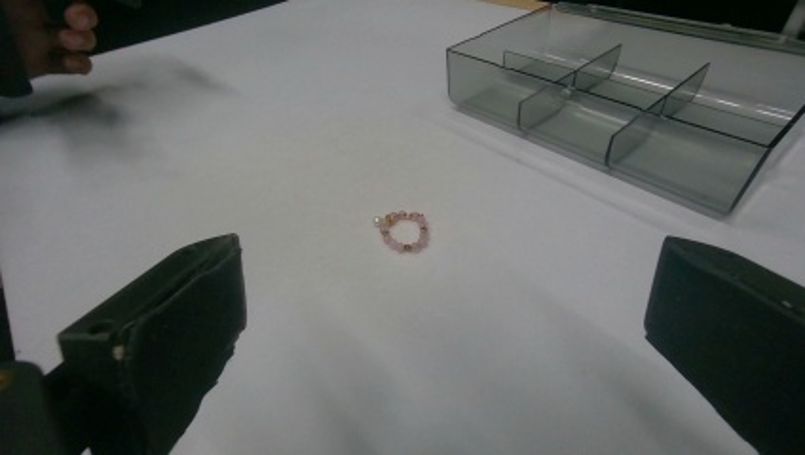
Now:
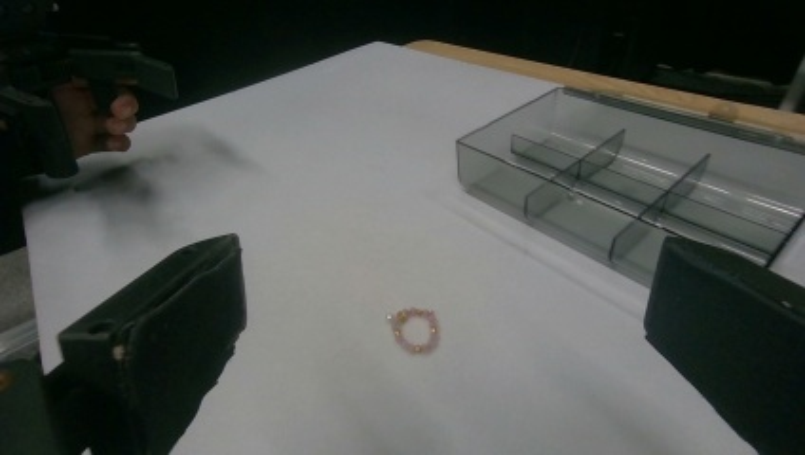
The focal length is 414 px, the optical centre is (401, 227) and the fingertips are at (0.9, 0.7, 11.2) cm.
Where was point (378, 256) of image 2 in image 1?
[365, 167]
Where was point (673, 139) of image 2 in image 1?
[671, 49]
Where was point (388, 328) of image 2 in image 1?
[375, 230]
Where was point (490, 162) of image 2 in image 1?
[483, 71]
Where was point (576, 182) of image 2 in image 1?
[571, 92]
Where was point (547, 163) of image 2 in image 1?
[541, 76]
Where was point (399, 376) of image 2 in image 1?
[387, 273]
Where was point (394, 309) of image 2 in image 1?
[381, 213]
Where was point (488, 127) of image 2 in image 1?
[482, 37]
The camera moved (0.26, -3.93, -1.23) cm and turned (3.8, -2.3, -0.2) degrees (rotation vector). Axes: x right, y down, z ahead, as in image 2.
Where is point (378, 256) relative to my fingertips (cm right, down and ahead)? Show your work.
In image 1: (365, 167)
Lens distortion: small
With the camera's turn undone = (365, 167) rotated by (-3.8, 2.3, 0.2) degrees = (382, 195)
Parallax in y = 195 - 256 = -61 px
Pixels from centre = 195 - 227 = -32 px
Depth = (focal length × move down - pixels from centre × move ahead) / parallax = (414 × (-3.93) - (-32) × (-1.23)) / (-61) = (-1627.02 - 39.36) / (-61) = -1666.38 / (-61) = 27.3 cm
Right of the camera = (x - centre x) × depth / focal length = (378 - 401) × 27.3 / 414 = -1.5 cm
Down from the camera = (y - centre y) × depth / focal length = (256 - 227) × 27.3 / 414 = 1.9 cm
From the fingertips = (right, down, depth) - fingertips = (-1.5, 1.9, 27.3) - (0.9, 0.7, 11.2) = (-2.4, 1.2, 16.1) cm
Between the fingers? no
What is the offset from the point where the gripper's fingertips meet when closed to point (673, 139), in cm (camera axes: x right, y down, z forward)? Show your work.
In image 1: (671, 49)
Lens distortion: small
With the camera's turn undone = (671, 49) rotated by (-3.8, 2.3, 0.2) degrees = (688, 77)
Parallax in y = 77 - 139 = -62 px
Pixels from centre = 77 - 227 = -150 px
Depth = (focal length × move down - pixels from centre × move ahead) / parallax = (414 × (-3.93) - (-150) × (-1.23)) / (-62) = (-1627.02 - 184.5) / (-62) = -1811.52 / (-62) = 29.2 cm
Right of the camera = (x - centre x) × depth / focal length = (673 - 401) × 29.2 / 414 = 19.2 cm
Down from the camera = (y - centre y) × depth / focal length = (139 - 227) × 29.2 / 414 = -6.2 cm
From the fingertips = (right, down, depth) - fingertips = (19.2, -6.2, 29.2) - (0.9, 0.7, 11.2) = (18.3, -6.9, 18.0) cm
Between the fingers? no
